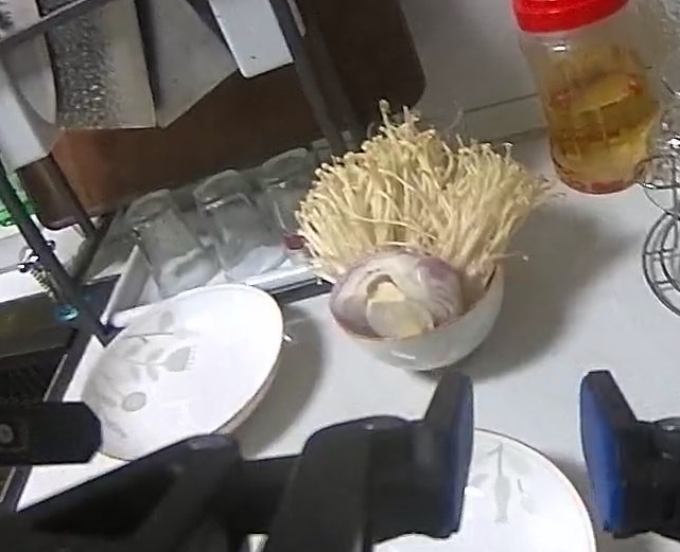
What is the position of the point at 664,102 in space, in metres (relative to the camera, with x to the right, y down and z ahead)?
(0.257, -0.139, 0.577)

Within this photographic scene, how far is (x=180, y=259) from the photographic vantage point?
74.2 centimetres

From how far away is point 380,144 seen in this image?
0.54m

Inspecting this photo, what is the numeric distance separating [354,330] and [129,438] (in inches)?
8.69

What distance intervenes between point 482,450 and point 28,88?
42.9 cm

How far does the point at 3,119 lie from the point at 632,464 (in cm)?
60.2

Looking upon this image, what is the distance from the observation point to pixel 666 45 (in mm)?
545

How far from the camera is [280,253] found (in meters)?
0.70

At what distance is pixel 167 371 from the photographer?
25.40 inches

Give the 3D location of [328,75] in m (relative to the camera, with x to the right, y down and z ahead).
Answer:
(-0.011, -0.144, 0.558)

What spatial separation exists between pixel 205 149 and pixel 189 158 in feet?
0.06

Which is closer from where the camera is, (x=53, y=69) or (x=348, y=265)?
(x=348, y=265)

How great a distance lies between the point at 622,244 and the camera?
557mm

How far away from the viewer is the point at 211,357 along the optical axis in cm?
63.6

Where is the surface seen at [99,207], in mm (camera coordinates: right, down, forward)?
(-235, -61, 735)

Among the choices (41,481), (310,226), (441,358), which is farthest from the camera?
(41,481)

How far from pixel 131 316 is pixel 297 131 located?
0.23 metres

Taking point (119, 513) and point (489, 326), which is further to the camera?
point (489, 326)

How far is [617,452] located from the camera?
9.8 centimetres

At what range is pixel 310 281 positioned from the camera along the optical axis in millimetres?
652

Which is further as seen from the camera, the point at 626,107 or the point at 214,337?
the point at 214,337

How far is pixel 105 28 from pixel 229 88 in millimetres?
130

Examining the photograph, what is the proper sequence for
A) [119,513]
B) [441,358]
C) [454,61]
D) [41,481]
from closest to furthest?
[119,513] < [441,358] < [41,481] < [454,61]
